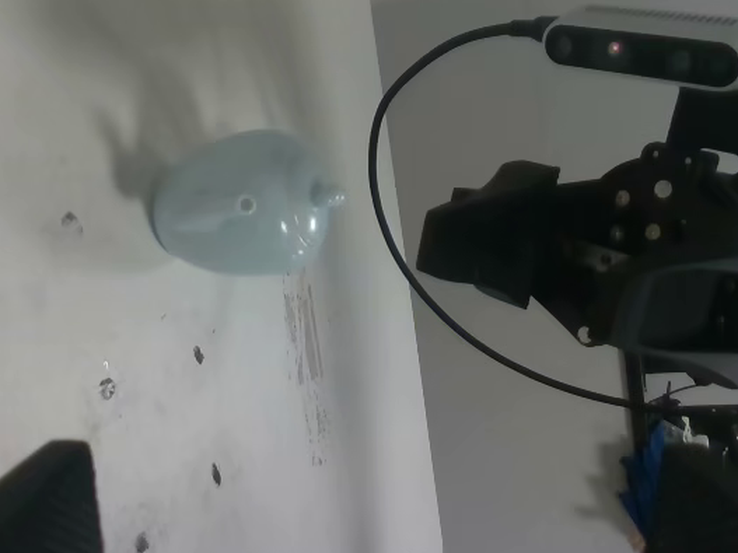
how far away is the spot at pixel (584, 153) from the camera in this shot
Measure in millimetres. Return JSON.

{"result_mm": 950}

how far away is the spot at pixel (226, 472) from the camera in this shot
Measure in millimetres. Return JSON.

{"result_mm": 503}

how far away is the spot at pixel (678, 363) from the camera in this shot
Measure in millimetres. Return JSON.

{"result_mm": 295}

how far away is the spot at pixel (303, 454) from the camera in this shot
Measure in millimetres. Return JSON.

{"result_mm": 610}

how far away is the spot at pixel (514, 472) from the camera in this shot
Measure in millimetres. Return JSON.

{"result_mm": 1049}

how far away is the spot at pixel (195, 207) from the camera in this shot
Measure in millimetres. Return JSON.

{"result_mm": 424}

What is the distance between the camera and the spot at pixel (397, 122), in millimetres? Return JSON.

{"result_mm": 1015}

Estimate the real-world distance between the spot at pixel (195, 207) and the spot at pixel (226, 472). Measure in millimetres. Return JSON.

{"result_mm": 169}

